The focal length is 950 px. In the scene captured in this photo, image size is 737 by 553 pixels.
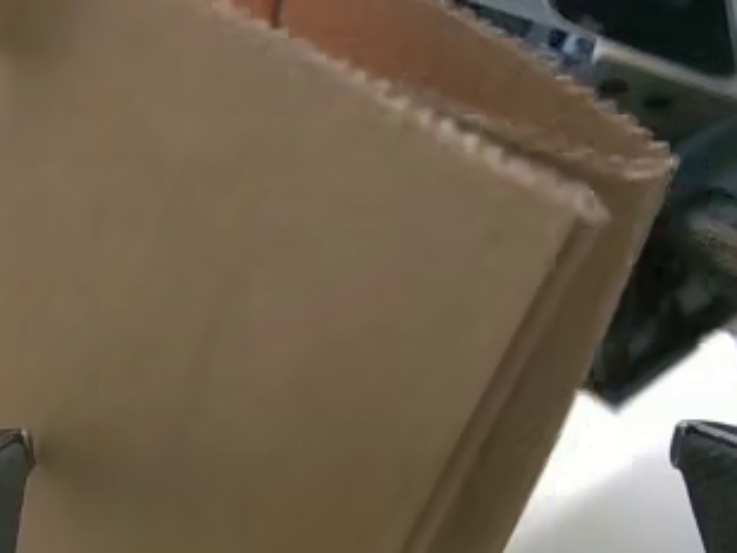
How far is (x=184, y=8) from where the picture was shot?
0.09m

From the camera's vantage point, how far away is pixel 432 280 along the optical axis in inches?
3.18

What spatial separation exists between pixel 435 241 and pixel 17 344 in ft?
0.16

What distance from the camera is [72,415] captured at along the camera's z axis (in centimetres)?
9.7

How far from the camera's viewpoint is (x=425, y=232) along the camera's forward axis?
0.08 metres

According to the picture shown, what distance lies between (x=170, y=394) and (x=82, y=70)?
3.4 cm

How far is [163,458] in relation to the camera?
0.09 m

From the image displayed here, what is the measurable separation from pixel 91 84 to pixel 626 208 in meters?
0.05

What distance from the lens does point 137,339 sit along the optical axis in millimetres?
93

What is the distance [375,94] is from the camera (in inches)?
3.22

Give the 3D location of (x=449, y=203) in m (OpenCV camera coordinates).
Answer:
(0.006, -0.006, 0.079)

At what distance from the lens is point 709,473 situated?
95mm

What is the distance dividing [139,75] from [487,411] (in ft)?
0.15

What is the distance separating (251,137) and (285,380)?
0.02 m

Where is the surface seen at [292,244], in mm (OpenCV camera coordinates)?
(-7, -3, 85)

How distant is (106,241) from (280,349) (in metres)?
0.02

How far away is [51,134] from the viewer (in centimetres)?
9.5

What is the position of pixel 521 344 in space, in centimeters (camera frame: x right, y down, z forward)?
(1.3, 0.6, 8.1)
